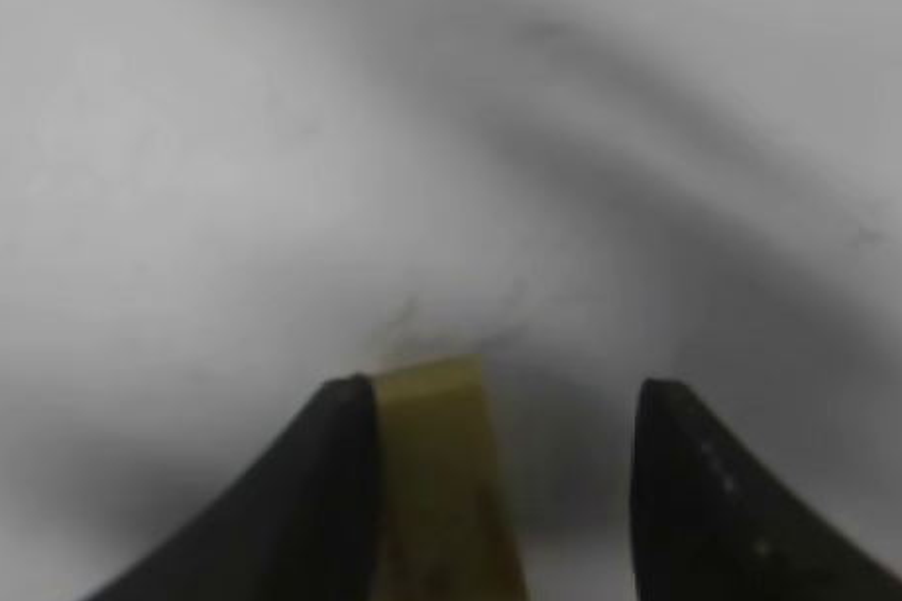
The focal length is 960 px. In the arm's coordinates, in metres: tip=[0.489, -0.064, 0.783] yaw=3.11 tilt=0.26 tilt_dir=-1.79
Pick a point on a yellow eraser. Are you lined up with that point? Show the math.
Yellow eraser: at (441, 491)
Going straight down, the gripper lands at: (497, 433)
Gap right in the picture ~ -0.007 m
Gap up in the picture ~ -0.007 m
Picture right, in the arm's axes = (cos(yaw), sin(yaw)) = (cos(3.11), sin(3.11)) = (-1.000, 0.032)
Picture up, in the arm's axes = (-sin(yaw), cos(yaw)) = (-0.032, -1.000)
Move = gap right * picture right + gap up * picture up = -0.007 * (-1.000, 0.032) + (-0.007) * (-0.032, -1.000) = (0.007, 0.007) m
Goal = tip + move = (0.489, -0.064) + (0.007, 0.007) = (0.496, -0.057) m
Distance to move = sqrt(0.007**2 + 0.007**2) = 0.010 m
Lined up (within 0.02 m)? 0.010 < 0.02, so yes
